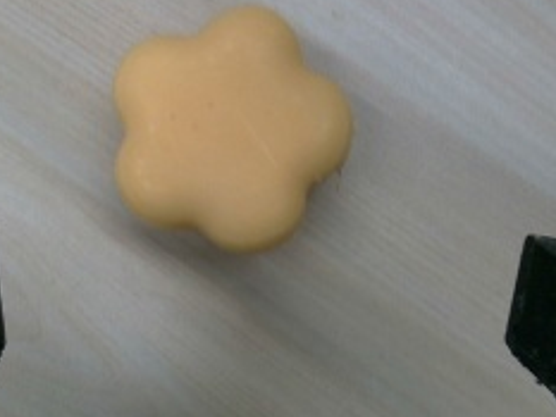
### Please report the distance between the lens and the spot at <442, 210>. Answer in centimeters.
16.7 centimeters

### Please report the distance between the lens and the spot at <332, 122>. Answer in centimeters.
12.9 centimeters

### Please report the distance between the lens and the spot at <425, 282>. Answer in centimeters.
16.6 centimeters

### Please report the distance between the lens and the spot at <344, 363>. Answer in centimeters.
16.4 centimeters

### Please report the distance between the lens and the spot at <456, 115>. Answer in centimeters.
16.7 centimeters

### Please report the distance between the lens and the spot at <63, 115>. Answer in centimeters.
15.8 centimeters

